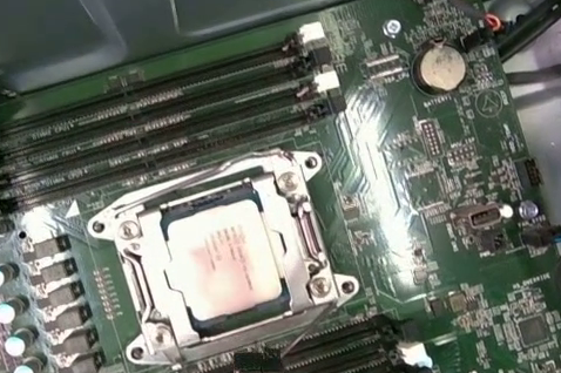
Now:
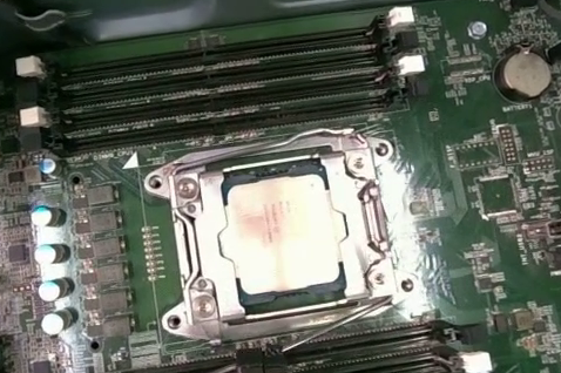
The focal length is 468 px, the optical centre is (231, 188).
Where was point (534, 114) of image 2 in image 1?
[454, 105]
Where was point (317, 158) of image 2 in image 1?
[249, 182]
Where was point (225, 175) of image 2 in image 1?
[163, 211]
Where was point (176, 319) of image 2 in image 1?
[139, 350]
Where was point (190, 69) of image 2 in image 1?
[115, 110]
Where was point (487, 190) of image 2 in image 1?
[415, 186]
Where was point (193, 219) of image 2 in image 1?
[139, 258]
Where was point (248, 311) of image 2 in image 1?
[202, 334]
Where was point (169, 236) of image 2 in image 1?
[120, 275]
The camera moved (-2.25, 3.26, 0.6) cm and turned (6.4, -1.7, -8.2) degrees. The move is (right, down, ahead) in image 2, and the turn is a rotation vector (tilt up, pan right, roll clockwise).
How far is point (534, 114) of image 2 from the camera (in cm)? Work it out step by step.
In image 1: (454, 105)
Lens distortion: small
Without the rotation = (454, 105) rotated by (-6.4, 1.7, 8.2) degrees = (475, 191)
Shift in y = 191 - 114 = 77 px
Pixels from centre = 191 - 188 = 3 px
Depth = (focal length * move down - pixels from centre * move ahead) / shift = (468 * 3.26 - 3 * 0.6) / 77 = (1525.68 - 1.8) / 77 = 1523.88 / 77 = 19.8 cm
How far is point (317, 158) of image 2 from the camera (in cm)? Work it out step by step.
In image 1: (249, 182)
Lens distortion: small
Without the rotation = (249, 182) rotated by (-6.4, 1.7, 8.2) degrees = (260, 238)
Shift in y = 238 - 158 = 80 px
Pixels from centre = 238 - 188 = 50 px
Depth = (focal length * move down - pixels from centre * move ahead) / shift = (468 * 3.26 - 50 * 0.6) / 80 = (1525.68 - 30) / 80 = 1495.68 / 80 = 18.7 cm
